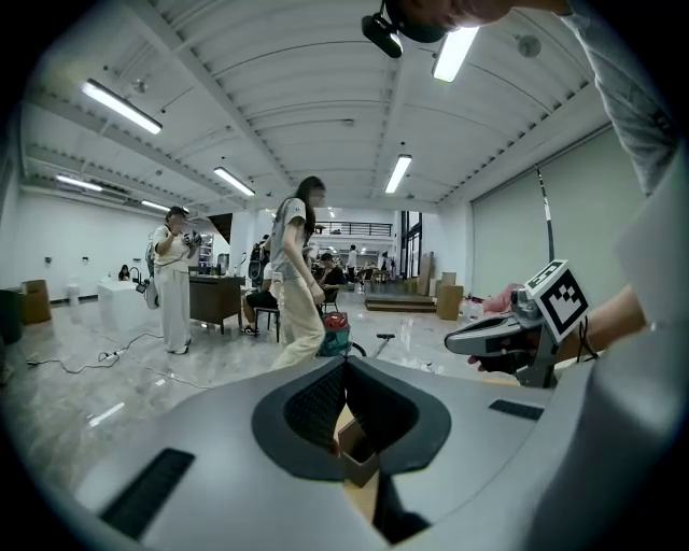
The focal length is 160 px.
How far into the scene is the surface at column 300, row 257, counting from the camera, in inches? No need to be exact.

33

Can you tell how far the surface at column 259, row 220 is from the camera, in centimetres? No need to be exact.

441

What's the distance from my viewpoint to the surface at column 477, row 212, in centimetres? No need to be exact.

275

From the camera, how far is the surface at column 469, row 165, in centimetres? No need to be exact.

210

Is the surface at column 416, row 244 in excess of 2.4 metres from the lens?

Yep.

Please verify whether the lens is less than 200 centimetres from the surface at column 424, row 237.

Nope.

